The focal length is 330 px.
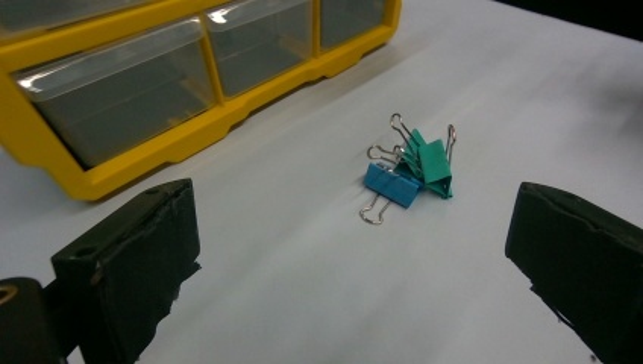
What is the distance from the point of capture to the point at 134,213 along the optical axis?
72mm

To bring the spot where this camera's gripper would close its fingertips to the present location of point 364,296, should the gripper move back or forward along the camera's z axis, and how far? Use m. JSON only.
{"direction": "forward", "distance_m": 0.100}

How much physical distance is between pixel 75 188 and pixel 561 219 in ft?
0.906

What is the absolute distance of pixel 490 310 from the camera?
211 mm

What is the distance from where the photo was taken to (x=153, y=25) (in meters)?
0.214

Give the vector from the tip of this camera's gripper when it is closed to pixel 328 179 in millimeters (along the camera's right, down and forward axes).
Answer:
(-4, -10, 163)

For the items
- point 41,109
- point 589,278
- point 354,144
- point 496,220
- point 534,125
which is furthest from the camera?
point 534,125

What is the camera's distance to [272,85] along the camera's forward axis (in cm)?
32.2

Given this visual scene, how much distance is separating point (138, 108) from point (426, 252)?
0.237m

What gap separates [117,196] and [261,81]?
0.527ft

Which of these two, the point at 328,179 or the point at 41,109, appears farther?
the point at 328,179

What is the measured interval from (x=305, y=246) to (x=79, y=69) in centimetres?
18.0

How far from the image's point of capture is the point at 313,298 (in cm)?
21.2

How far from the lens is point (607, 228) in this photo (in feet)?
0.217

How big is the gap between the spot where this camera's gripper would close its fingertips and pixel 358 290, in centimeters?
12.2

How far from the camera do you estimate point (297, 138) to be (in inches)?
12.07

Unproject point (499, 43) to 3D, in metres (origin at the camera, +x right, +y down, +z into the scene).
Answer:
(0.237, -0.185, 0.435)

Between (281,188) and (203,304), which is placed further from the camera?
(281,188)

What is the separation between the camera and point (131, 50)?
0.690 ft

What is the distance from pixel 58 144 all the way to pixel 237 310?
156mm

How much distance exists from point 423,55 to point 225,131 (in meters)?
0.267

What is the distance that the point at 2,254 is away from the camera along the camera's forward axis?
8.80 inches

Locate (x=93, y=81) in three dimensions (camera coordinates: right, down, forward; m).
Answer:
(-0.142, -0.063, 0.203)

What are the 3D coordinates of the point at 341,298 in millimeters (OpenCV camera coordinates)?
(13, 75, 213)

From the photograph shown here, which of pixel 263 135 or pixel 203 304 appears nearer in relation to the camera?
pixel 203 304

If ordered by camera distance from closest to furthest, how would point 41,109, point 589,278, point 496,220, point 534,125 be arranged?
point 589,278, point 41,109, point 496,220, point 534,125

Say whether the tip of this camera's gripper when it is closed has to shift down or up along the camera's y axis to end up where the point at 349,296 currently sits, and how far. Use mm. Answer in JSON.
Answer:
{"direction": "down", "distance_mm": 67}
